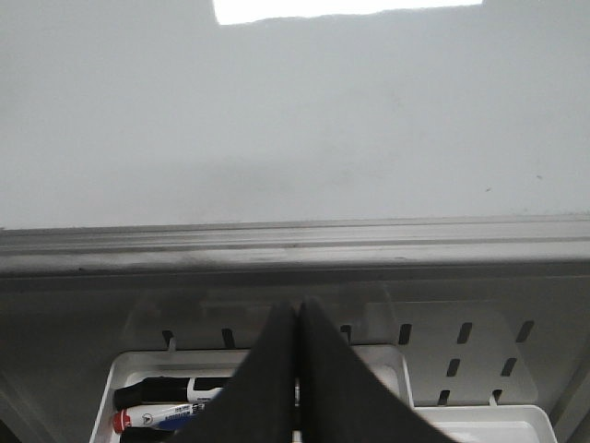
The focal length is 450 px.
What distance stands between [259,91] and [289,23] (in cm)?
3.3

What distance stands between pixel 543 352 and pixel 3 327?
0.361 meters

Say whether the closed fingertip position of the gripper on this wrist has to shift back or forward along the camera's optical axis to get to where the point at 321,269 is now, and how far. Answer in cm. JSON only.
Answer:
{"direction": "forward", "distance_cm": 7.5}

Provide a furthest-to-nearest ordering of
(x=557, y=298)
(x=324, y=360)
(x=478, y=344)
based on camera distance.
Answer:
(x=478, y=344) → (x=557, y=298) → (x=324, y=360)

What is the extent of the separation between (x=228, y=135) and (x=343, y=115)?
2.01 inches

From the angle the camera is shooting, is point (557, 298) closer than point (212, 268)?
No

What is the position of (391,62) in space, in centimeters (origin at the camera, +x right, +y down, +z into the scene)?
(4.0, -6.5, 19.6)

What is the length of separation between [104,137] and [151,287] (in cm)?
6.9

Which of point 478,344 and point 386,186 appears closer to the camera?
point 386,186

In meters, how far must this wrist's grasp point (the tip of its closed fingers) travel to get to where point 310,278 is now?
0.081

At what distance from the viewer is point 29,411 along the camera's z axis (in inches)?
14.40

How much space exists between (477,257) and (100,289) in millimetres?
165

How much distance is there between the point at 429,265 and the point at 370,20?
10.8 centimetres

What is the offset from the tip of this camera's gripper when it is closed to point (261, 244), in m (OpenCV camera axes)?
(-0.017, -0.018, 0.074)

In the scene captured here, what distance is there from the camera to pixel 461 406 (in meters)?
0.368

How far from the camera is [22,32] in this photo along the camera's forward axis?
0.204 metres

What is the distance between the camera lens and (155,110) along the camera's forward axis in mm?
199

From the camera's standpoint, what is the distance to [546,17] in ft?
0.636

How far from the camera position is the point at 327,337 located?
0.092m

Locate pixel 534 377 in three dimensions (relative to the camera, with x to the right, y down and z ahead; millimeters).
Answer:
(174, 122, 337)

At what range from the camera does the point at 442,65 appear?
195 mm

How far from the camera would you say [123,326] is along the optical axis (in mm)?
298

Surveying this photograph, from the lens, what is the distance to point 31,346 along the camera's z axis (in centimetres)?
31.0

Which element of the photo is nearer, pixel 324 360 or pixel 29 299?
pixel 324 360

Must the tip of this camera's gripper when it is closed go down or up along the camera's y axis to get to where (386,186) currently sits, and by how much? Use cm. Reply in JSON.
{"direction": "up", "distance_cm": 4.2}

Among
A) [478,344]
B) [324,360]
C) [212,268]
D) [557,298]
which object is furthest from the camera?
[478,344]

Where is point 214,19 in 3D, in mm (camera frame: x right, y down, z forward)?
(-37, -84, 200)
